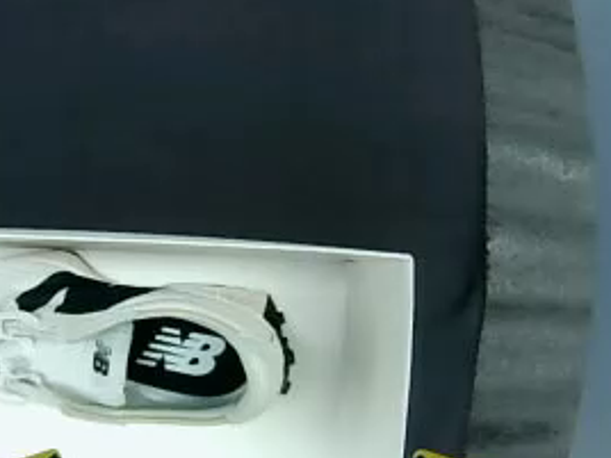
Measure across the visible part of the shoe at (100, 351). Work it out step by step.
True size ≈ 8.9 cm
Opposite edges: (87, 418), (114, 284)
Size in the image = sqrt((114 - 87)^2 + (418 - 284)^2) = 137 px
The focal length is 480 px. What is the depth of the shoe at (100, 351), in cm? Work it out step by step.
Distance from the camera = focal length * true size / size in the image = 480 * 8.9 / 137 = 31.2 cm
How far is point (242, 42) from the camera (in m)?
0.361
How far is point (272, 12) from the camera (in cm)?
36.0
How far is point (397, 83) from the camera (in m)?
0.358
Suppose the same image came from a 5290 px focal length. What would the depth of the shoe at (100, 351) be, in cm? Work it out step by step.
Distance from the camera = focal length * true size / size in the image = 5290 * 8.9 / 137 = 343.7 cm
